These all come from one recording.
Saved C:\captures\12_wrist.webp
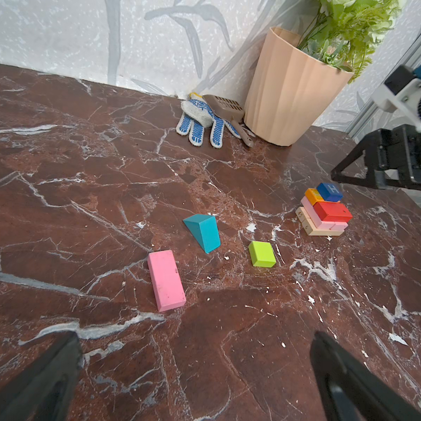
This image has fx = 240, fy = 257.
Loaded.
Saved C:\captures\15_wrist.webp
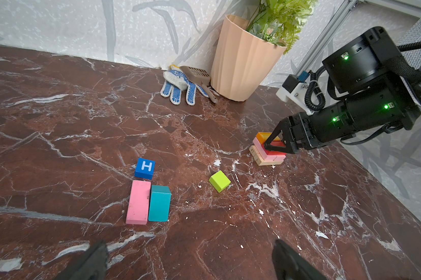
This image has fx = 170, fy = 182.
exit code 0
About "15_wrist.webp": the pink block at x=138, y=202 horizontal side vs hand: left
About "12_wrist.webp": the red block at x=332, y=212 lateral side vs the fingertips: right
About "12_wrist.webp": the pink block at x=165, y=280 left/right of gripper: left
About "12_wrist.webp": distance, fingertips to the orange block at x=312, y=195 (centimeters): 39
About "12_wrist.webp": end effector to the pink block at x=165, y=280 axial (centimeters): 14
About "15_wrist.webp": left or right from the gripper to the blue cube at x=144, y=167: left
